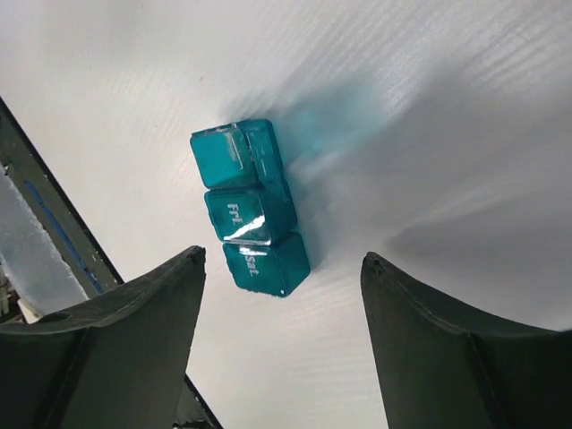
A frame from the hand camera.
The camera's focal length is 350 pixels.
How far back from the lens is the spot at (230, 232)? The camera depth at the spot at (230, 232) is 176 mm.
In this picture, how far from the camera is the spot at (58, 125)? From the viewpoint of this photo, the spot at (58, 125) is 308 mm away.
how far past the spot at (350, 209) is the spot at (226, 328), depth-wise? Seen from the camera, the spot at (226, 328) lies further off than the spot at (350, 209) by about 112 mm.
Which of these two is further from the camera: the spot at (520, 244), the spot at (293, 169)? Of the spot at (520, 244) and the spot at (293, 169), the camera is farther from the spot at (293, 169).
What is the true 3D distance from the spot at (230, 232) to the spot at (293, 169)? Measured in 3D, the distance from the spot at (230, 232) to the spot at (293, 169) is 44 mm.
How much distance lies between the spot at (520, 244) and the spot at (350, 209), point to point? A string stretched from the spot at (520, 244) to the spot at (350, 209) would measure 65 mm.
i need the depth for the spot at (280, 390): In this image, the depth of the spot at (280, 390) is roughly 256 mm.
